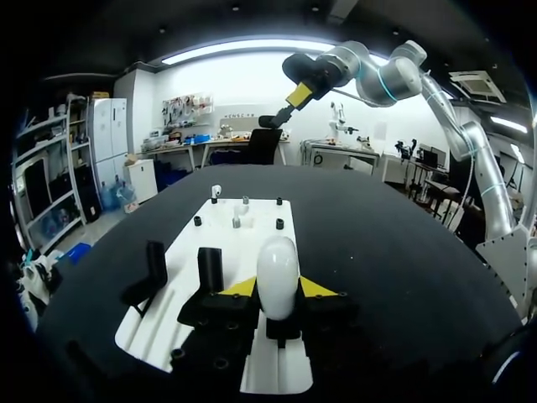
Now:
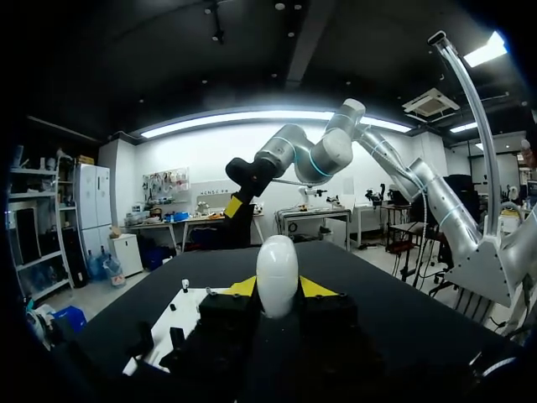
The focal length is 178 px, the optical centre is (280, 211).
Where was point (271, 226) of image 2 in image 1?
[295, 155]
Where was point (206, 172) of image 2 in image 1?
[232, 95]
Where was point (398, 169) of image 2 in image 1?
[452, 123]
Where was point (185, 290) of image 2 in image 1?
[214, 201]
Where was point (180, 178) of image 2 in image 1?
[204, 101]
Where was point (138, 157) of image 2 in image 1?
[157, 84]
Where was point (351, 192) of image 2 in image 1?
[382, 138]
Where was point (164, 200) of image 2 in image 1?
[185, 123]
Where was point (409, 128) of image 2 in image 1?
[450, 97]
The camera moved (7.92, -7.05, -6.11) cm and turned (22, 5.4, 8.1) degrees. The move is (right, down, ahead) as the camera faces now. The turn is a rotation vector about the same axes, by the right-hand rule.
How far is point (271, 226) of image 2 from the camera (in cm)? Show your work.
Same point in image 1: (295, 155)
Lens distortion: small
With the camera's turn undone = (295, 155) rotated by (-22, -5.4, -8.1) degrees = (275, 225)
Disparity in x = 275 − 271 = 4 px, too small to triangulate
Depth by eye ≈ 310.5 cm
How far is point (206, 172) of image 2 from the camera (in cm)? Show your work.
Same point in image 1: (232, 95)
Lens distortion: too large to triangulate
Depth by eye ≈ 304.4 cm
